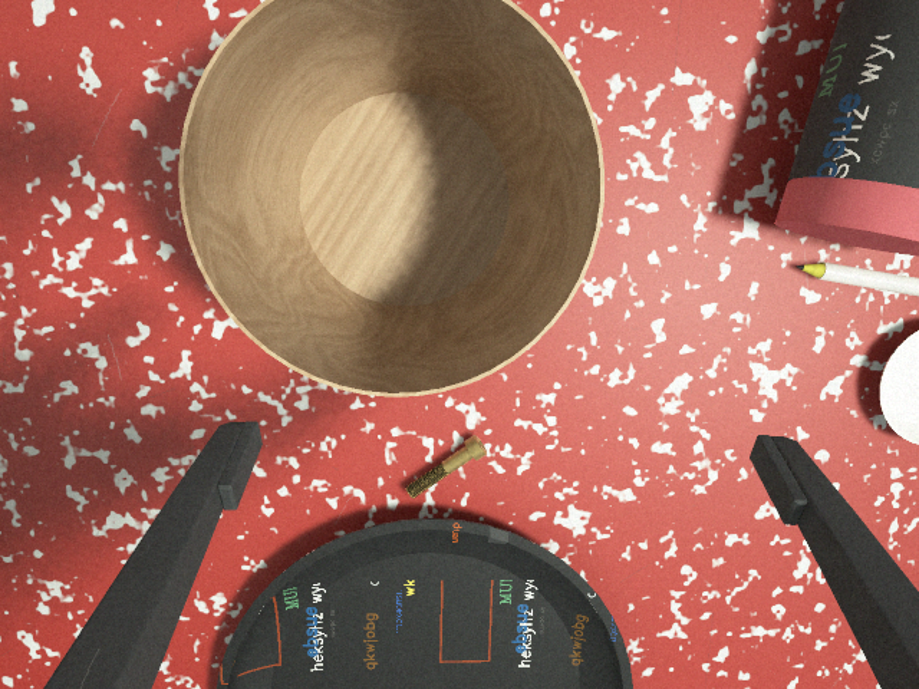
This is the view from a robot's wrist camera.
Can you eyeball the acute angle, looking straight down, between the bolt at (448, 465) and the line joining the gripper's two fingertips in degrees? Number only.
36
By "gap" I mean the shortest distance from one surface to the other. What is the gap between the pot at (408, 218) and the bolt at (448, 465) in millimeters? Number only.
52
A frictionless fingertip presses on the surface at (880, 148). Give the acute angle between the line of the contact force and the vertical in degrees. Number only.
39
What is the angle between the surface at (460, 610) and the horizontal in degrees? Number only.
0
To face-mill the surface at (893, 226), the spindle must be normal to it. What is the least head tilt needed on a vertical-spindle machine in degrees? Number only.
18
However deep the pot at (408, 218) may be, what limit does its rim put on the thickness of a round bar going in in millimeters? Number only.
100
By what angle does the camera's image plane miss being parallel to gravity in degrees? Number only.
79
